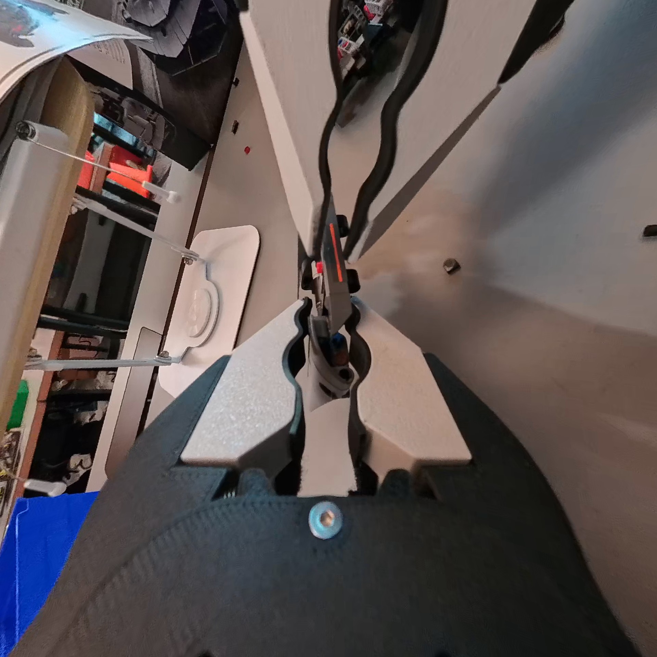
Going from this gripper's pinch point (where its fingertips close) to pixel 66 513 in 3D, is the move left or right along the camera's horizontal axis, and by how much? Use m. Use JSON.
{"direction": "left", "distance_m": 0.360}

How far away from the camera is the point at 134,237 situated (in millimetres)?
1107

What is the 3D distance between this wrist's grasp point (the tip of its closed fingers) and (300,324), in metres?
0.042

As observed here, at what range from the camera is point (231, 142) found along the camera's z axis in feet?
1.282

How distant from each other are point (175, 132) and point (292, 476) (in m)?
0.483

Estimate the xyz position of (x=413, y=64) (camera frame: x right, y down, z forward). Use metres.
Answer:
(0.022, -0.068, 0.071)

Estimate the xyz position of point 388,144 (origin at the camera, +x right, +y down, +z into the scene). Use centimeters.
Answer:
(1.7, -5.4, 8.1)

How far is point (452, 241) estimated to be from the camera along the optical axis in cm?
17.6

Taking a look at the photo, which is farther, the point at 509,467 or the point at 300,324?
the point at 300,324

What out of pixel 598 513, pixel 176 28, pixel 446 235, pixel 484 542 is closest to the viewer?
pixel 484 542

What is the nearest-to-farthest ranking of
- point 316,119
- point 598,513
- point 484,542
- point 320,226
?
point 484,542 < point 316,119 < point 320,226 < point 598,513

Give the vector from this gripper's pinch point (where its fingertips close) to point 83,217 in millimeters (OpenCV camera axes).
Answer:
(-883, -383, 841)

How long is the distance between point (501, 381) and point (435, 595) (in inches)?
5.18

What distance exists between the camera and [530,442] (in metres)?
0.135

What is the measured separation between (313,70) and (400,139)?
27 mm

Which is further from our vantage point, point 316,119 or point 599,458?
point 599,458

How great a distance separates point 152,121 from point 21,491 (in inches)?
67.34

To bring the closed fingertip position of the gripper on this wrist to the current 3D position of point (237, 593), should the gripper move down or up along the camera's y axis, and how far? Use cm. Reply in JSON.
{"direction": "down", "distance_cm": 5.5}

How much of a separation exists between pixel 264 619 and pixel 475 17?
0.392ft

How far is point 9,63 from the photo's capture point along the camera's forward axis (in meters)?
0.175

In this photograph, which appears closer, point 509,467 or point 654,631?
point 509,467

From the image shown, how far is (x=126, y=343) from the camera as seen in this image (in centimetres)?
51.4

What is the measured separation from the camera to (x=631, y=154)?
0.131 metres

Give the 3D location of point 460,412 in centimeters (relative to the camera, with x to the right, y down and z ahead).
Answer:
(3.5, 2.2, 7.4)

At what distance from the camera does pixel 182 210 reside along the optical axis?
1.506 feet

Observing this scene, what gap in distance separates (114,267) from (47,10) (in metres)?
1.051

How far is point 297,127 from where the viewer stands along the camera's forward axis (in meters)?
0.074
